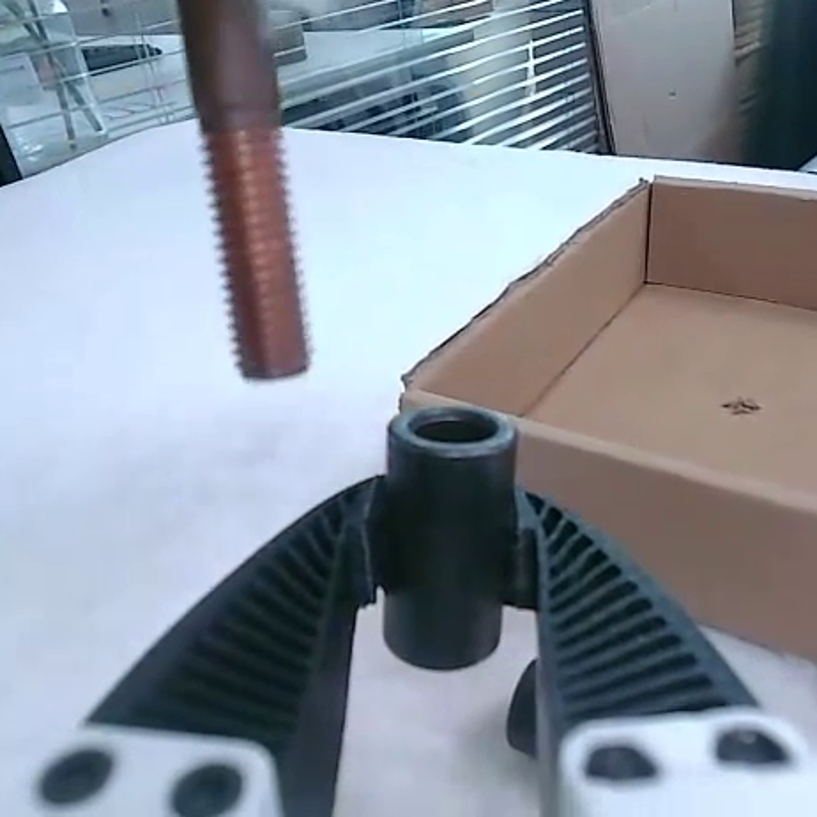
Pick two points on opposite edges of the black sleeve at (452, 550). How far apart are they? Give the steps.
Physical size ≈ 4.0 cm
Edge pixels: (439, 408), (463, 666)
Size in pixels = √((463 − 439)² + (666 − 408)²) = 259 px
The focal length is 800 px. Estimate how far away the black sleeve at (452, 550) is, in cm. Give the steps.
Distance from the camera = focal length × physical size ÷ size in pixels = 800 × 4.0 ÷ 259 = 12.4 cm
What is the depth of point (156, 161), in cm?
56.8
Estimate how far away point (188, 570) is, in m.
0.21
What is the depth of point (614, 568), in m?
0.10
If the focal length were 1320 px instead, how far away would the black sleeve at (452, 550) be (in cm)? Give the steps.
Distance from the camera = focal length × physical size ÷ size in pixels = 1320 × 4.0 ÷ 259 = 20.4 cm
